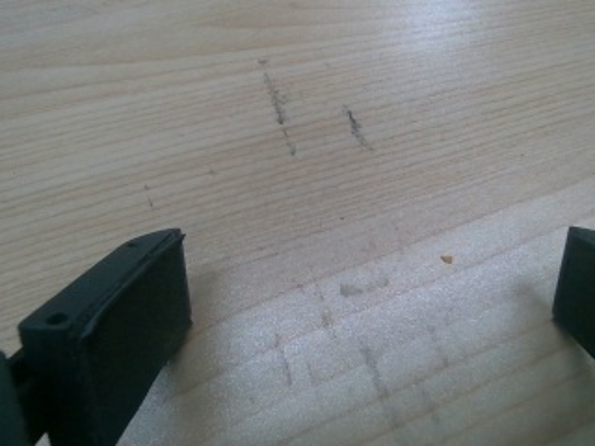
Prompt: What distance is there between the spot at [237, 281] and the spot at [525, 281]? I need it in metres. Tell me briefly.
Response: Roughly 0.074 metres.

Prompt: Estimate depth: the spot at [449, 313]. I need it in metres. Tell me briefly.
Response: 0.096 metres or so.

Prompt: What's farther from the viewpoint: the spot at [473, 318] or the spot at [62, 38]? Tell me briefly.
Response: Farther: the spot at [62, 38]

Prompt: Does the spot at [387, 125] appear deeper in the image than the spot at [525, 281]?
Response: yes

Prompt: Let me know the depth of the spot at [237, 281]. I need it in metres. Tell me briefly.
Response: Roughly 0.105 metres from the viewpoint.

